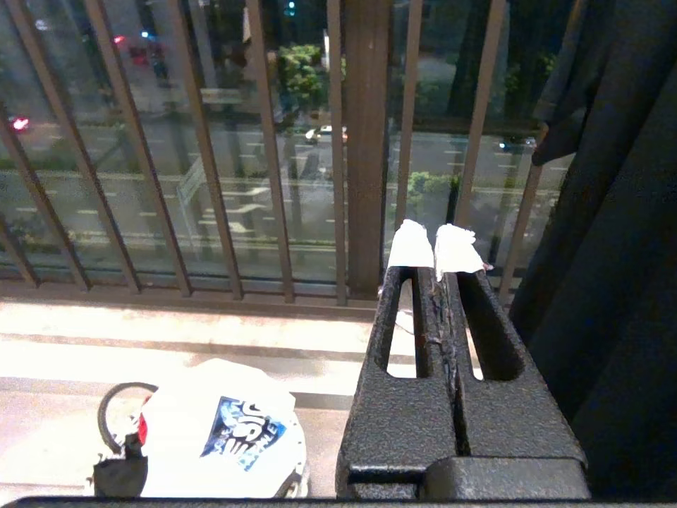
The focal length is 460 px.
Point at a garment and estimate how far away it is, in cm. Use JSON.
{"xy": [221, 423], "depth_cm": 81.2}
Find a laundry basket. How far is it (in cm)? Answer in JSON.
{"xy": [189, 433], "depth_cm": 79.2}
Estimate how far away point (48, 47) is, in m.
0.775
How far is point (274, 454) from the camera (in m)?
0.803
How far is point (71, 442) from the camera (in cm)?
118.0
